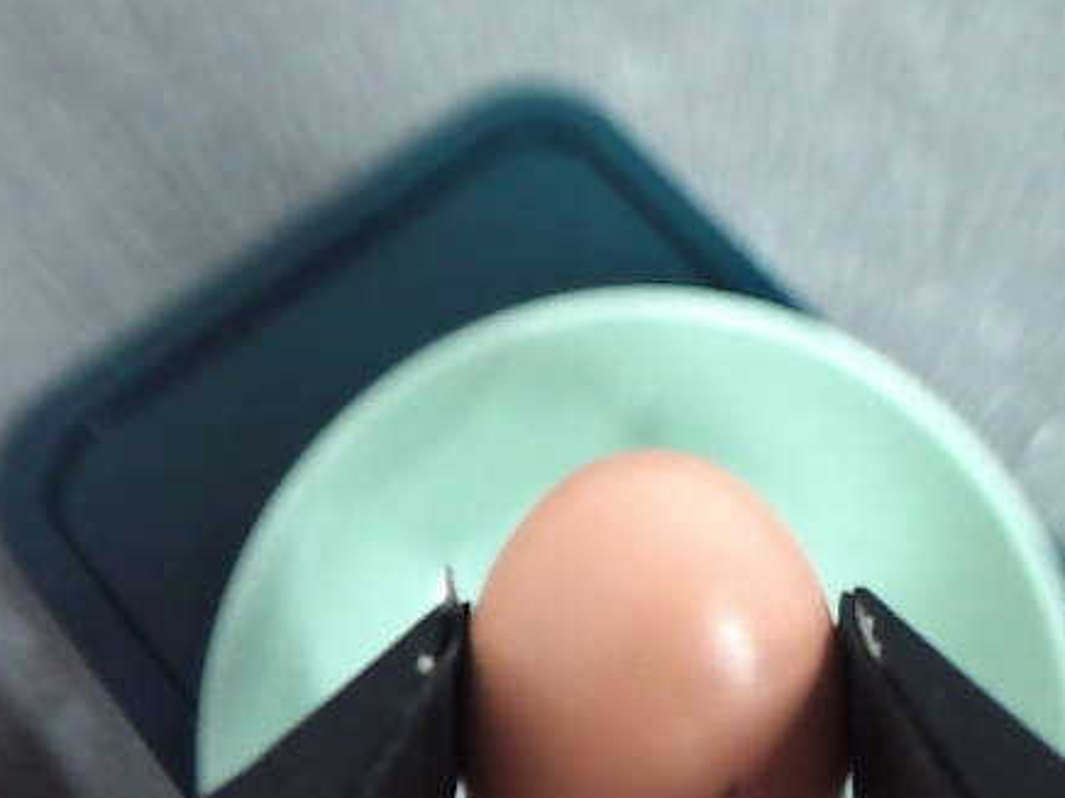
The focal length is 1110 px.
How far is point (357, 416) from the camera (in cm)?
19.0
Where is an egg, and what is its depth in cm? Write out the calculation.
Pixel: (658, 696)
Opposite edges: (467, 701), (841, 701)
Size in pixels = 841 - 467 = 374 px
Actual size ~ 3.8 cm
Distance = focal length * actual size / size in pixels = 1110 * 3.8 / 374 = 11.3 cm
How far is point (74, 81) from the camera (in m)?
0.28
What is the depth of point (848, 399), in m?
0.20
